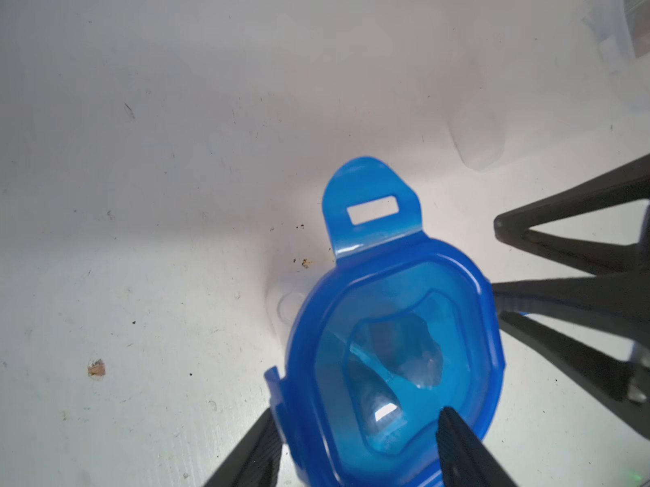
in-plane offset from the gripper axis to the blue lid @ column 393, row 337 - 1.6 cm right, then 2.1 cm up
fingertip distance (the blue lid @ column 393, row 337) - 1 inch
